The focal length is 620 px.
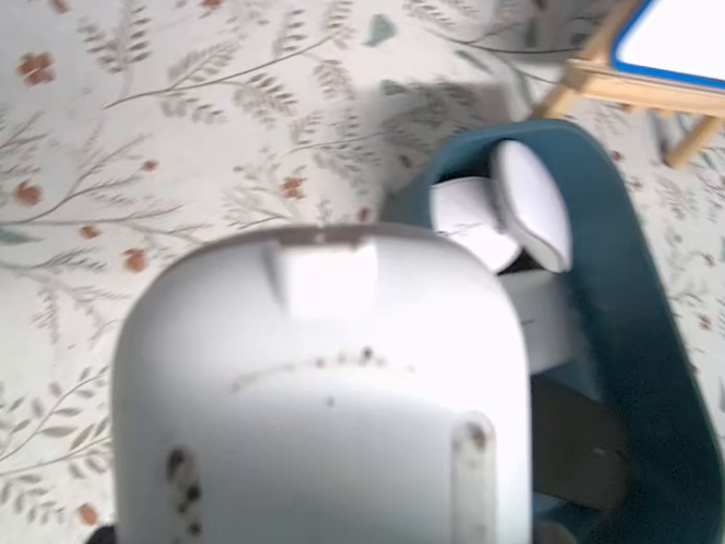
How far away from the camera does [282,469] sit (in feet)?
0.230

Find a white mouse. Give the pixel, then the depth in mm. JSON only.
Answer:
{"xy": [322, 468], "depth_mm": 70}

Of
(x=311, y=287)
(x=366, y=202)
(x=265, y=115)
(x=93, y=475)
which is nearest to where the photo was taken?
(x=311, y=287)

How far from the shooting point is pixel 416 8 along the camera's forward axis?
0.426 metres

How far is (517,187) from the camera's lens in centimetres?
34.4

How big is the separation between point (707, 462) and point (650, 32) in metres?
0.238

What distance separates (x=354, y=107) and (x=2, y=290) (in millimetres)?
220

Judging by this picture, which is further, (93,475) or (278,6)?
(278,6)

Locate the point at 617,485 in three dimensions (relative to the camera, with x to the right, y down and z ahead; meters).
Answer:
(0.153, 0.119, 0.403)

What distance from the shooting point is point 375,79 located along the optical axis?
0.394 metres

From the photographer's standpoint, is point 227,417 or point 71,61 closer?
point 227,417

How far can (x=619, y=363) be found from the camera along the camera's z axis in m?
0.416

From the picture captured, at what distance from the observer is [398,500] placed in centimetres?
7.1

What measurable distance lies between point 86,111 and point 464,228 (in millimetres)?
214

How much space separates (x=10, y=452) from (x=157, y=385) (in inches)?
8.95

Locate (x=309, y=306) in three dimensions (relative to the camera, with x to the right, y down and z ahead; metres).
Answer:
(-0.006, 0.003, 0.070)

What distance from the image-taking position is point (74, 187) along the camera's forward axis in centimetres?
28.4

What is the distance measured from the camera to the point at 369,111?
38.6 centimetres
